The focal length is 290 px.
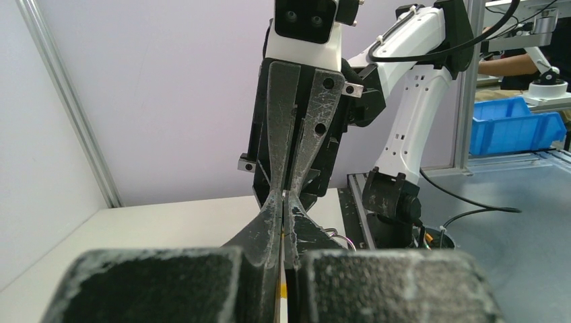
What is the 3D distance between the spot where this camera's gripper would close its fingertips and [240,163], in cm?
10.5

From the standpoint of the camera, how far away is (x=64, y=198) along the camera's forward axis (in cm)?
74.5

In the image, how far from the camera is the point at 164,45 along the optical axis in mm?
731

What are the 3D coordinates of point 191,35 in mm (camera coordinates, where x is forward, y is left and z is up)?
(720, 240, 320)

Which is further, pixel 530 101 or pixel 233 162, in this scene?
pixel 530 101

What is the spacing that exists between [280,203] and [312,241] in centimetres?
4.1

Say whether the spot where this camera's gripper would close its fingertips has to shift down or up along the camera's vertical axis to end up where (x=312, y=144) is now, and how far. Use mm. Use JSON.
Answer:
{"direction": "up", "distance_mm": 30}

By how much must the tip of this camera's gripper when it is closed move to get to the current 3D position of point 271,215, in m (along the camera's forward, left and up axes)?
(-0.042, 0.004, -0.002)

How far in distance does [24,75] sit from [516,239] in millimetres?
1094

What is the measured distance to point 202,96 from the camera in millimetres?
776

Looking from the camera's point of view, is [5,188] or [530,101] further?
[530,101]

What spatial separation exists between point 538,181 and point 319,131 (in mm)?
741

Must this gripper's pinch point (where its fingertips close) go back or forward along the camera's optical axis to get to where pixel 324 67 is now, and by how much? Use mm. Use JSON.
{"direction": "forward", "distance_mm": 58}

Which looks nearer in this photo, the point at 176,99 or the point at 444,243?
the point at 444,243

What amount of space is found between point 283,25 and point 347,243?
468 mm

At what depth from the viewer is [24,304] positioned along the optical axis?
54.0 centimetres

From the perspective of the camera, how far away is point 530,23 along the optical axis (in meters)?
0.736

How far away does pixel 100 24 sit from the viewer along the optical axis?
2.364 feet

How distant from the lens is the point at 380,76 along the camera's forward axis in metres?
0.352

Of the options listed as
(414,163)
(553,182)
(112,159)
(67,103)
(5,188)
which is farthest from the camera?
(112,159)

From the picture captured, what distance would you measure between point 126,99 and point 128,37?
0.162 metres

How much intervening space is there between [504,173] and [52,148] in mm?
1145

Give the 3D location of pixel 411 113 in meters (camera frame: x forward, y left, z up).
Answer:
(0.468, -0.199, 0.082)

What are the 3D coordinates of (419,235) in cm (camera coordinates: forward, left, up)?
(53.9, -24.5, -13.3)

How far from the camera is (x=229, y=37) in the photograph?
2.352 feet

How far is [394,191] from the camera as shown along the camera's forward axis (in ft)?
1.501

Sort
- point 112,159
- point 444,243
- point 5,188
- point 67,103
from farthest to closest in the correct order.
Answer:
point 112,159
point 67,103
point 5,188
point 444,243
